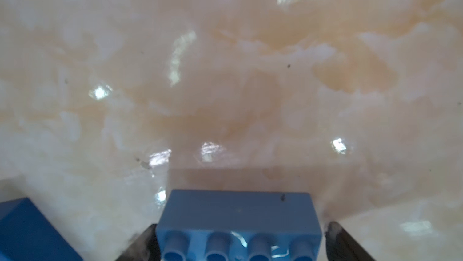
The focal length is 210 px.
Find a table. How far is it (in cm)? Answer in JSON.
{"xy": [233, 67], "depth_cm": 7.2}
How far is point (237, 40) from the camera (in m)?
0.069
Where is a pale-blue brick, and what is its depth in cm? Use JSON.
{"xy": [237, 212], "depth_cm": 8.4}
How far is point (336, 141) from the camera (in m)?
0.083
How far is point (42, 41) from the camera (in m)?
0.070
